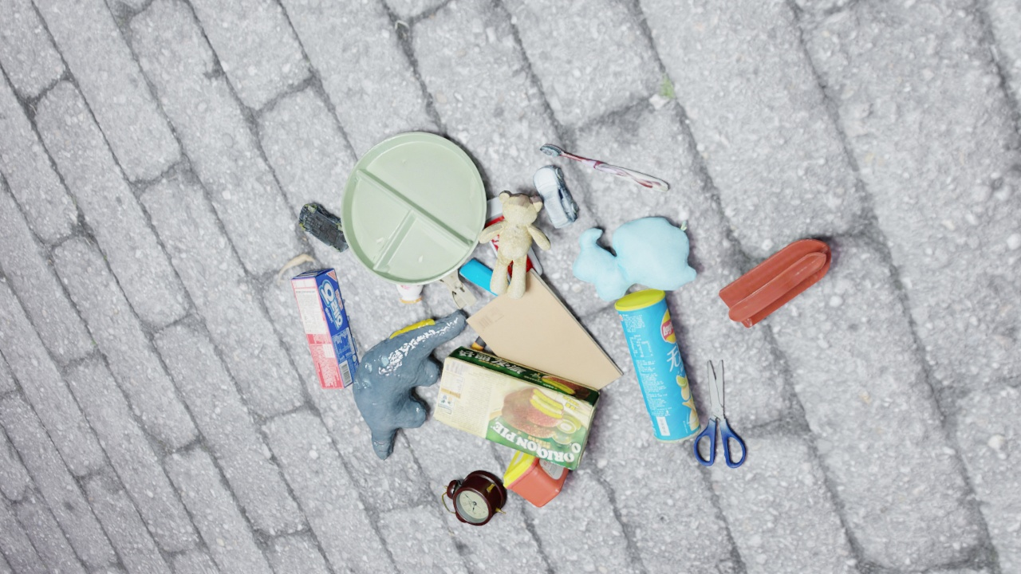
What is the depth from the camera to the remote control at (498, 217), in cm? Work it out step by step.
Opposite edges: (497, 196), (537, 273)
Physical size parallel to the image plane ≈ 13.0 cm
Size in the image = √((537 − 497)² + (273 − 196)²) = 87 px
Focal length ≈ 730 px
Distance from the camera = focal length × physical size / size in the image = 730 × 13.0 / 87 = 109.1 cm
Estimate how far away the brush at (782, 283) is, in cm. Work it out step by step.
Opposite edges: (728, 313), (829, 246)
Physical size parallel to the image plane ≈ 15.4 cm
Size in the image = √((829 − 728)² + (313 − 246)²) = 121 px
Distance from the camera = focal length × physical size / size in the image = 730 × 15.4 / 121 = 92.9 cm
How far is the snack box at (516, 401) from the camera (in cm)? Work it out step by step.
Opposite edges: (441, 379), (589, 432)
Physical size parallel to the image plane ≈ 24.2 cm
Size in the image = √((589 − 441)² + (432 − 379)²) = 157 px
Distance from the camera = focal length × physical size / size in the image = 730 × 24.2 / 157 = 112.5 cm
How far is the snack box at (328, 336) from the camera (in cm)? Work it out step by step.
Opposite edges: (310, 270), (343, 388)
Physical size parallel to the image plane ≈ 21.1 cm
Size in the image = √((343 − 310)² + (388 − 270)²) = 123 px
Distance from the camera = focal length × physical size / size in the image = 730 × 21.1 / 123 = 125.2 cm
